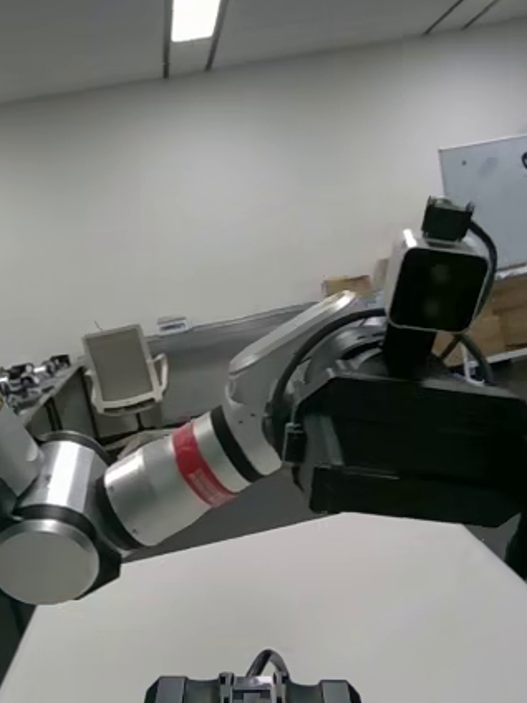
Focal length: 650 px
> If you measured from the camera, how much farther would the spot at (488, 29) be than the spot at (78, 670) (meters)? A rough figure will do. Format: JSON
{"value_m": 4.6}
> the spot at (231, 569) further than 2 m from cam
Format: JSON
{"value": false}
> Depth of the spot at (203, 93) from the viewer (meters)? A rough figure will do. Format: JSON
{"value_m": 5.2}
